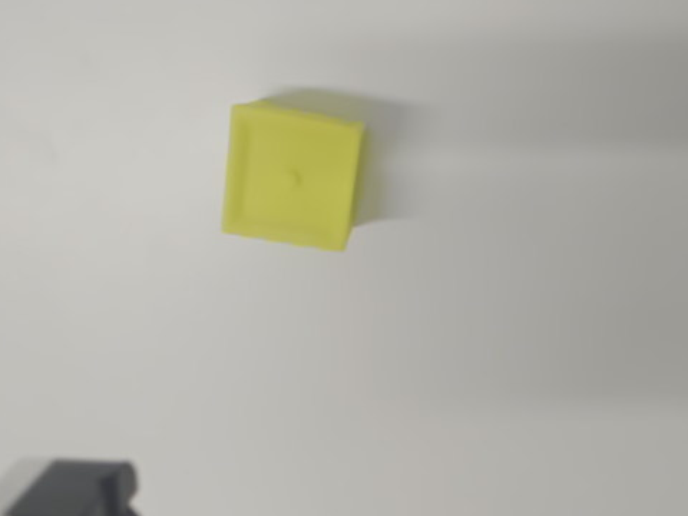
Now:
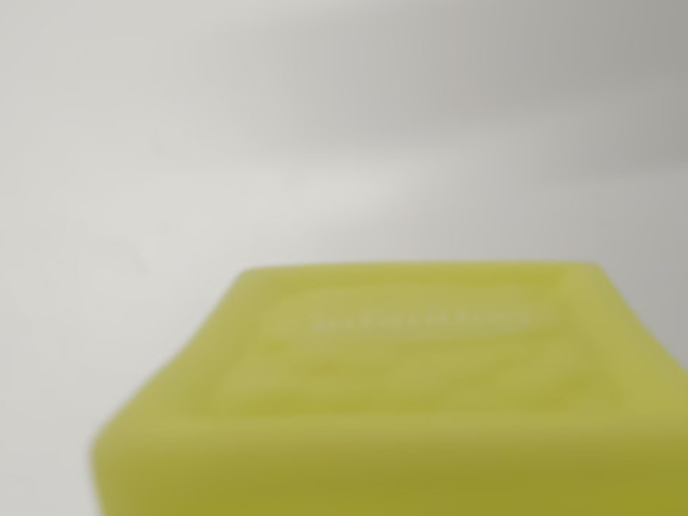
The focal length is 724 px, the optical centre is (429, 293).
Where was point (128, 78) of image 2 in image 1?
[73, 2]
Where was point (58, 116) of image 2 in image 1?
[9, 21]
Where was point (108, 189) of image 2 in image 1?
[38, 89]
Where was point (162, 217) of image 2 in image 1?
[80, 121]
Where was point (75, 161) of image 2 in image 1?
[15, 60]
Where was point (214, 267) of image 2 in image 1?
[116, 171]
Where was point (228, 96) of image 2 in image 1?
[154, 35]
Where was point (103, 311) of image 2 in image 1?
[14, 190]
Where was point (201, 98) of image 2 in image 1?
[131, 31]
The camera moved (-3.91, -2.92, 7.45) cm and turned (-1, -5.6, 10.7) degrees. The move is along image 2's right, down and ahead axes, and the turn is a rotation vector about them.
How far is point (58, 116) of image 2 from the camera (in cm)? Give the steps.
Same point in image 1: (9, 21)
Lens distortion: small
Without the rotation = (9, 21) rotated by (1, 5.6, -10.7) degrees = (55, 94)
Parallax in y = 94 - 116 = -22 px
Pixels from centre = 94 - 293 = -199 px
Depth = (focal length * move down - pixels from centre * move ahead) / parallax = (724 * (-2.92) - (-199) * 7.45) / (-22) = (-2114.08 - (-1482.55)) / (-22) = -631.53 / (-22) = 28.7 cm
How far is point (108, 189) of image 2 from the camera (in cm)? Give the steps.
Same point in image 1: (38, 89)
Lens distortion: small
Without the rotation = (38, 89) rotated by (1, 5.6, -10.7) degrees = (93, 152)
Parallax in y = 152 - 189 = -37 px
Pixels from centre = 152 - 293 = -141 px
Depth = (focal length * move down - pixels from centre * move ahead) / parallax = (724 * (-2.92) - (-141) * 7.45) / (-37) = (-2114.08 - (-1050.45)) / (-37) = -1063.63 / (-37) = 28.7 cm
